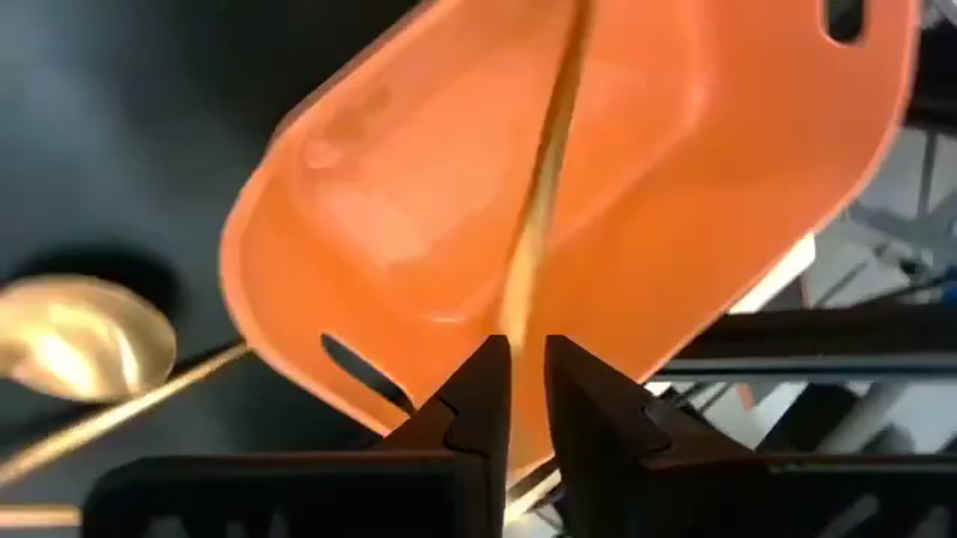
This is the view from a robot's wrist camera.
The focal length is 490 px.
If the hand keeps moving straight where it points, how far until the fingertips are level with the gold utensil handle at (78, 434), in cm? Roughly 4.8 centimetres ahead of the tips.
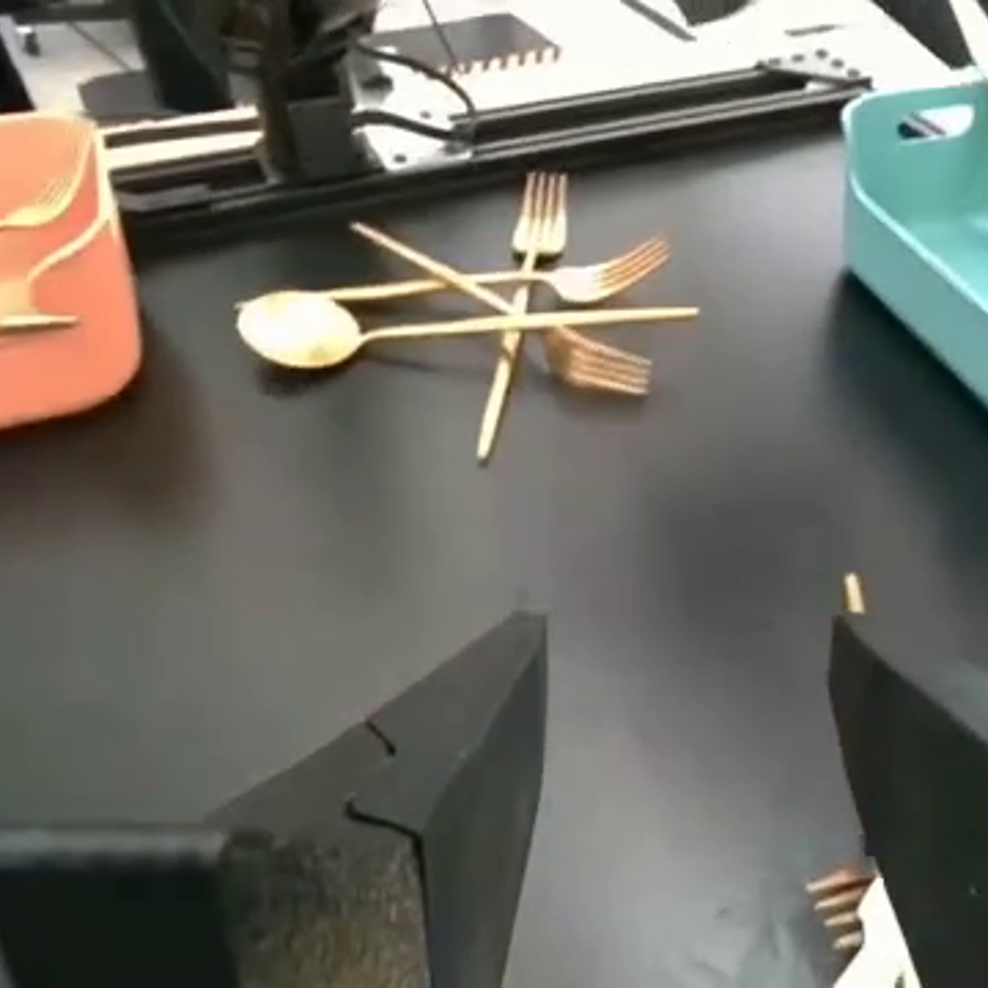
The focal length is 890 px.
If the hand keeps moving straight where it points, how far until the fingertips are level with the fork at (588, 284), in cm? Roughly 37.5 centimetres ahead of the tips.
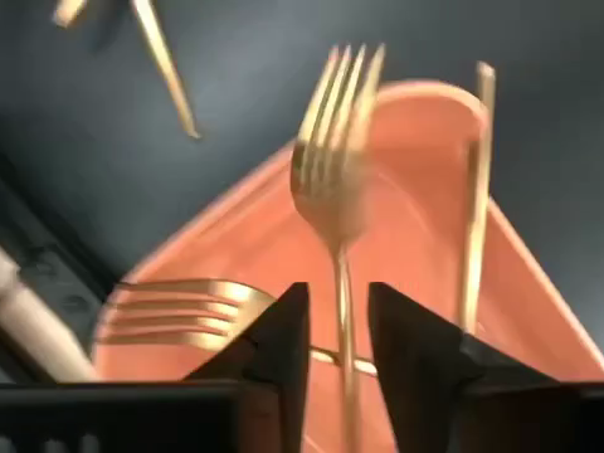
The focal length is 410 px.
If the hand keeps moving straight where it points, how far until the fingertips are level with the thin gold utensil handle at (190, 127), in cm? Roughly 9.7 centimetres ahead of the tips.
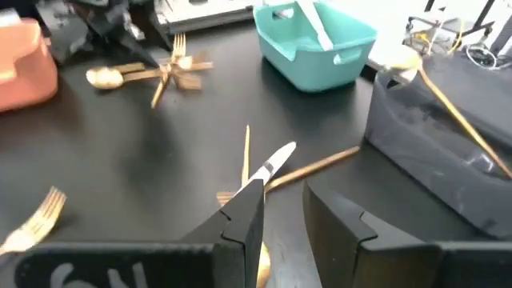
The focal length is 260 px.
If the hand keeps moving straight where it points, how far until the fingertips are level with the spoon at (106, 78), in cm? Roughly 34.1 centimetres ahead of the tips.
